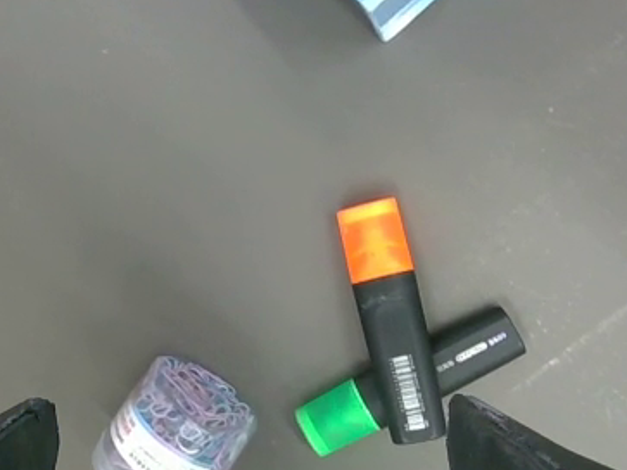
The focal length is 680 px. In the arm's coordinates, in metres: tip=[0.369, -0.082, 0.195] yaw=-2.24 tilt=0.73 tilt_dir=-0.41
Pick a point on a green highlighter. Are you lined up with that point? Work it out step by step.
Green highlighter: pixel (482, 342)
Where the gripper would land if lowered straight down: (338, 306)
Error right in the image: about 0.065 m
Error up in the image: about -0.013 m
Image right, in the arm's axes = (cos(yaw), sin(yaw)) = (cos(-2.24), sin(-2.24)) = (-0.620, -0.784)
Image up, in the arm's axes = (-sin(yaw), cos(yaw)) = (0.784, -0.620)
Move = error right * image right + error up * image up = 0.065 * (-0.620, -0.784) + (-0.013) * (0.784, -0.620) = (-0.050, -0.043) m
Target = tip + move = (0.369, -0.082) + (-0.050, -0.043) = (0.319, -0.125) m
Distance to move = sqrt((-0.050)^2 + (-0.043)^2) = 0.066 m
Lined up (within 0.02 m)? 0.066 >= 0.02, so no
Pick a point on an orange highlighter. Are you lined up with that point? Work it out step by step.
Orange highlighter: pixel (370, 227)
Where the gripper would land if lowered straight down: (338, 306)
Error right in the image: about 0.016 m
Error up in the image: about 0.037 m
Image right, in the arm's axes = (cos(yaw), sin(yaw)) = (cos(-2.24), sin(-2.24)) = (-0.620, -0.784)
Image up, in the arm's axes = (-sin(yaw), cos(yaw)) = (0.784, -0.620)
Move = error right * image right + error up * image up = 0.016 * (-0.620, -0.784) + 0.037 * (0.784, -0.620) = (0.019, -0.035) m
Target = tip + move = (0.369, -0.082) + (0.019, -0.035) = (0.388, -0.117) m
Distance to move = sqrt(0.019^2 + (-0.035)^2) = 0.040 m
Lined up (within 0.02 m)? 0.040 >= 0.02, so no
